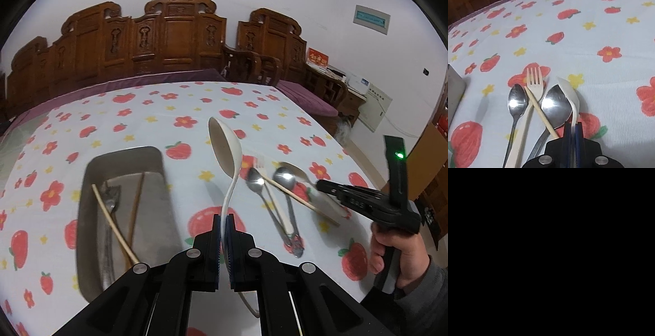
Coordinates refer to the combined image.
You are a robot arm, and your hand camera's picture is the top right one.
Input: Judging from the image, how far is the small cream spoon located at [569, 88] from the small metal spoon located at [517, 99]? (Unit: centimeters)
Output: It's about 6.9 centimetres.
Input: How long would a straight line from the wooden chopstick located at [541, 112] to the cream fork located at [534, 79] be? (Unit: centimeters)
Output: I get 6.1 centimetres.
Input: quick check: point [493, 140] or the cream fork located at [534, 79] closer to cam?
Output: Point [493, 140] sits closer.
Input: Which object, point [513, 44] or the wooden chopstick located at [541, 112], has more distance to the camera?
Output: Point [513, 44] is farther.
